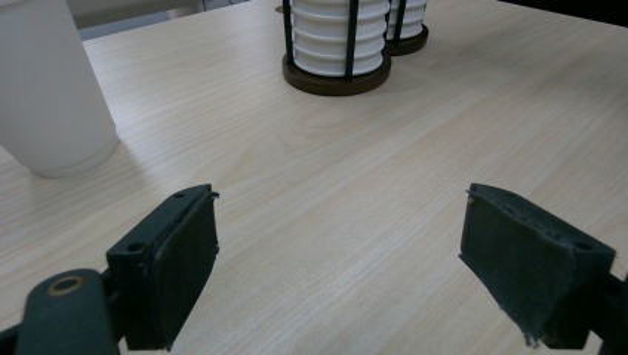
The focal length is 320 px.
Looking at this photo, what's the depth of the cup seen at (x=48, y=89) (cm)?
17.6 centimetres
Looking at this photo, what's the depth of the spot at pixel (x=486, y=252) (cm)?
8.8 centimetres
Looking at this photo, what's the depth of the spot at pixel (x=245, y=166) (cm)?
21.6 centimetres
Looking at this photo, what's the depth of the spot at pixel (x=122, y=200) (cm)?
19.5 centimetres
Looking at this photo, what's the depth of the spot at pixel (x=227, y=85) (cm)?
30.1 centimetres
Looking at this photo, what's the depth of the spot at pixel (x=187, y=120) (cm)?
25.9 centimetres
